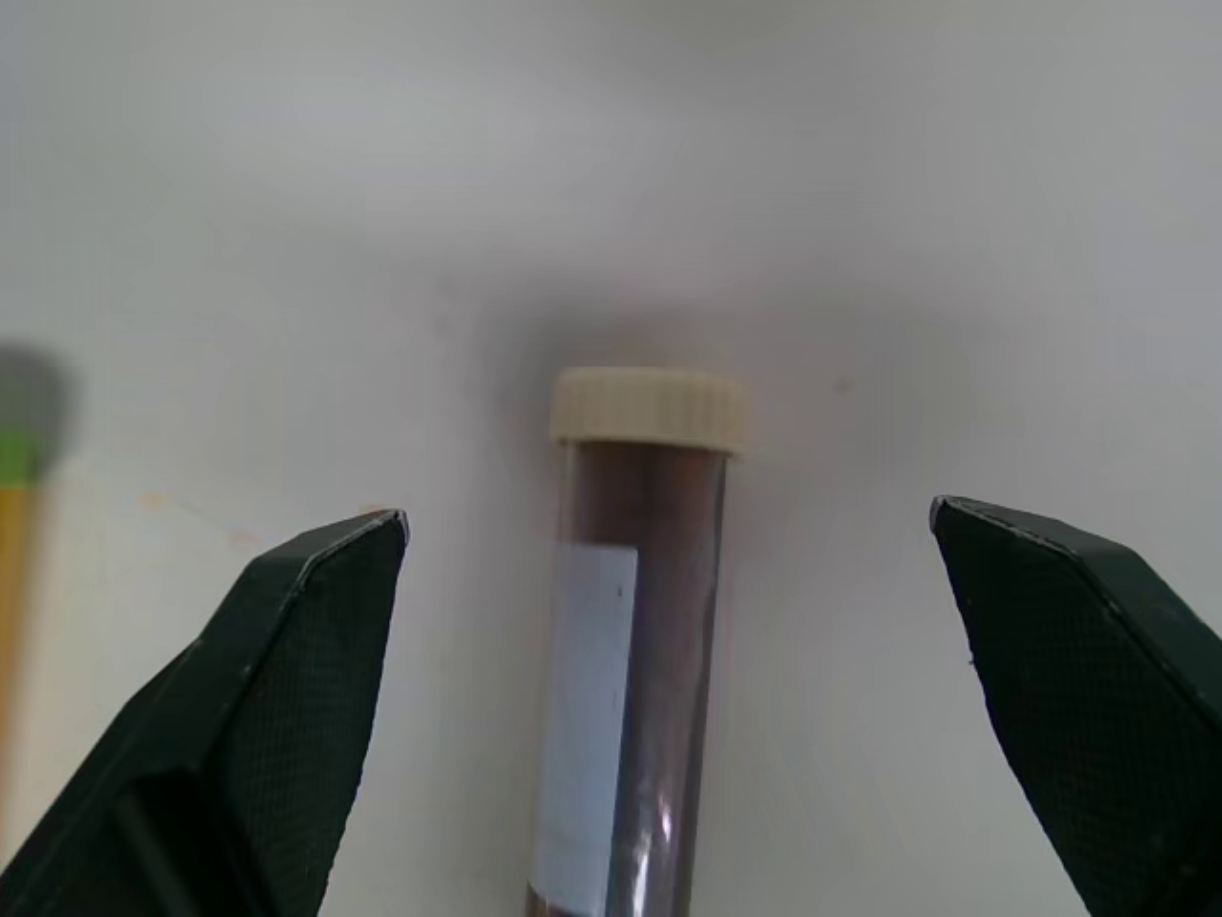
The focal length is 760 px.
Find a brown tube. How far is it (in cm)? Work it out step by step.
Pixel: (629, 652)
Opposite edges: (555, 641), (710, 650)
Size in the image = sqrt((710 - 555)^2 + (650 - 641)^2) = 155 px
Actual size: about 2.6 cm
Distance from the camera = focal length * actual size / size in the image = 760 * 2.6 / 155 = 12.7 cm
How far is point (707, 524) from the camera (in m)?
0.13
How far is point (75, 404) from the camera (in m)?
0.16
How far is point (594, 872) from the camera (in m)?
0.12
